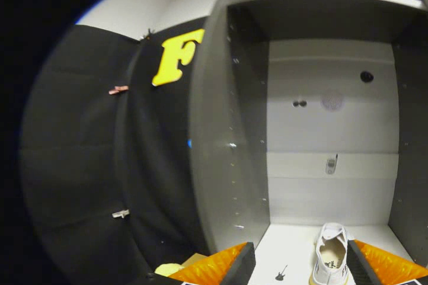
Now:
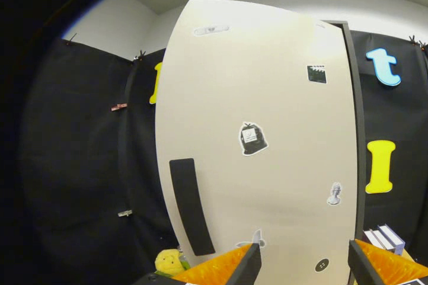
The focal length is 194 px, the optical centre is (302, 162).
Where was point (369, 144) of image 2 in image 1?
hidden
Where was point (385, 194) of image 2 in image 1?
out of view
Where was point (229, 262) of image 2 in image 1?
on the gripper
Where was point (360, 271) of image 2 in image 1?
on the gripper
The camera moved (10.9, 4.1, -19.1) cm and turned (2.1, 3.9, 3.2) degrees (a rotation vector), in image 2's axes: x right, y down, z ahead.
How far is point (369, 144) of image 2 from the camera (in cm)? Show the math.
In image 1: hidden, so can't triangulate
Estimated depth ~ 83.7 cm
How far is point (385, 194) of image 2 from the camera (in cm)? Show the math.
In image 1: out of view, so can't triangulate
Estimated depth ~ 87.7 cm
